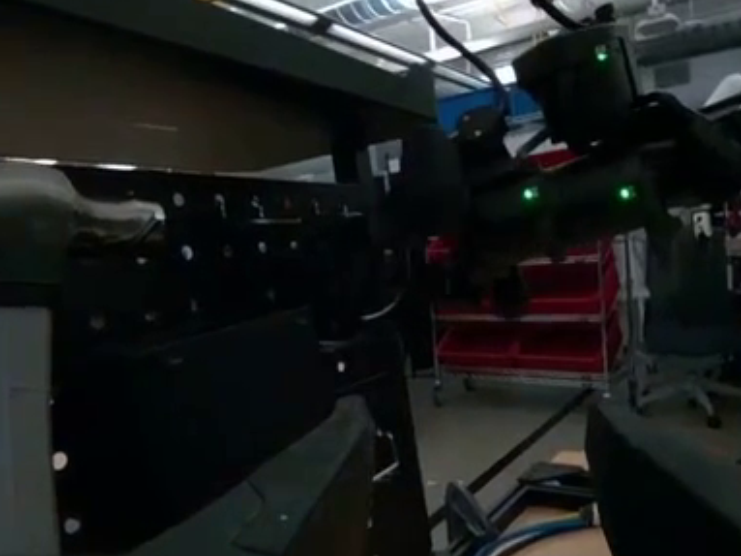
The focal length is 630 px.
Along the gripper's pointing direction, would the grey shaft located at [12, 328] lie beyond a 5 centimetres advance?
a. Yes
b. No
a.
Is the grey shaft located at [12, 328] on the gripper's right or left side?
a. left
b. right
a.
